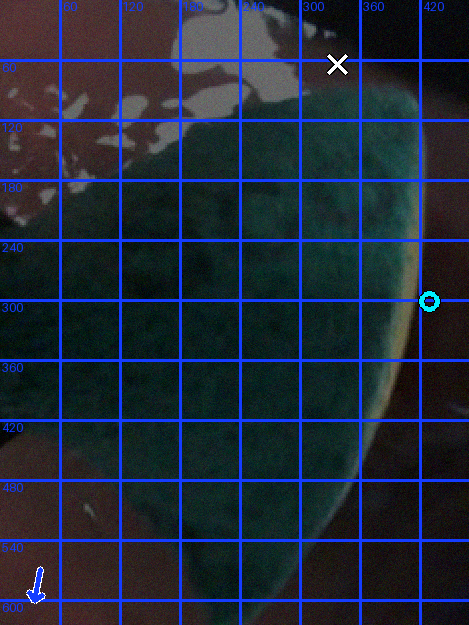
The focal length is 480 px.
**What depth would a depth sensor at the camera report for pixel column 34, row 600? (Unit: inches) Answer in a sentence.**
In camera coordinates, pixel column 34, row 600 has a depth of 4.8 inches.

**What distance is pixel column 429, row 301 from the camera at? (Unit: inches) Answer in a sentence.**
Seen from the camera, pixel column 429, row 301 lies at a depth of 3.5 inches.

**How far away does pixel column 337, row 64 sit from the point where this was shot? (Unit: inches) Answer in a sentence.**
The scene depth at pixel column 337, row 64 is 3.7 inches.

